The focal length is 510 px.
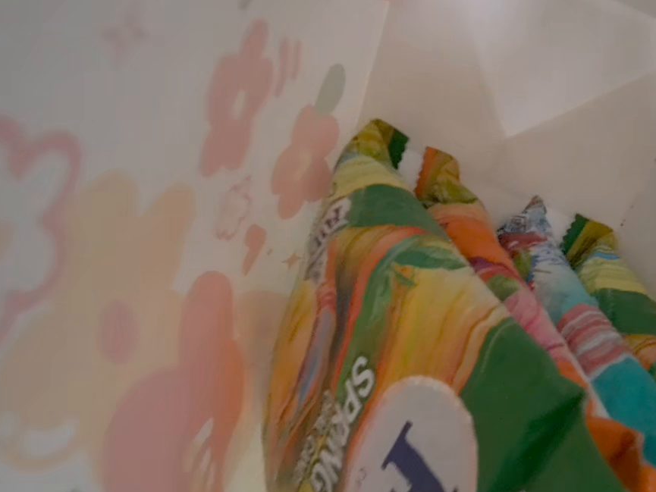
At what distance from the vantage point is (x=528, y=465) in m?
0.085

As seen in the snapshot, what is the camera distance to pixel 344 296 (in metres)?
0.157

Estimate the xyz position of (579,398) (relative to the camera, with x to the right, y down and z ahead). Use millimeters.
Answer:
(45, 26, 83)

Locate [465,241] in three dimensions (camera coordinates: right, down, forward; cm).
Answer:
(4.8, -0.1, 17.4)

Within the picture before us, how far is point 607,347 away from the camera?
12.9cm

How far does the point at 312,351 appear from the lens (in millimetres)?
166

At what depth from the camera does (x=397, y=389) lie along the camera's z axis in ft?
0.404

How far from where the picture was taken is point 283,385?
0.179 metres

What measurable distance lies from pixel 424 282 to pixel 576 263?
0.327 ft

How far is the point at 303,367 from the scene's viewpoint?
16.8cm

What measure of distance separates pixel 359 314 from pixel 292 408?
1.64 inches

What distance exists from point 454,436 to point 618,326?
0.287 ft

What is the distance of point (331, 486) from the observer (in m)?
0.133

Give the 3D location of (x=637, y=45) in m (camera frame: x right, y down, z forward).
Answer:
(0.119, -0.072, 0.187)

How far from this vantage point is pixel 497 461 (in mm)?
89
